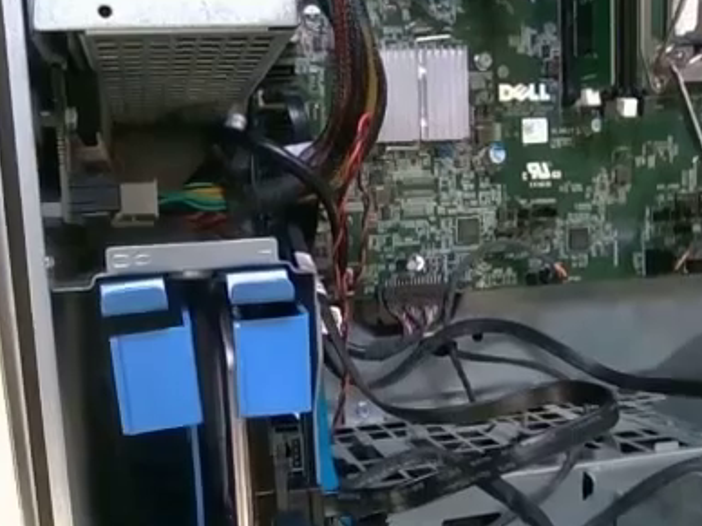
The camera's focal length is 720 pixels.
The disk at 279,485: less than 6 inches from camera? No
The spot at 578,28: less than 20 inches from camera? Yes
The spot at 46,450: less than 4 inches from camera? No
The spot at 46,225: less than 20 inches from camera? Yes
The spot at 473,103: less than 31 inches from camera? Yes
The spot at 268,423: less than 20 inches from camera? Yes
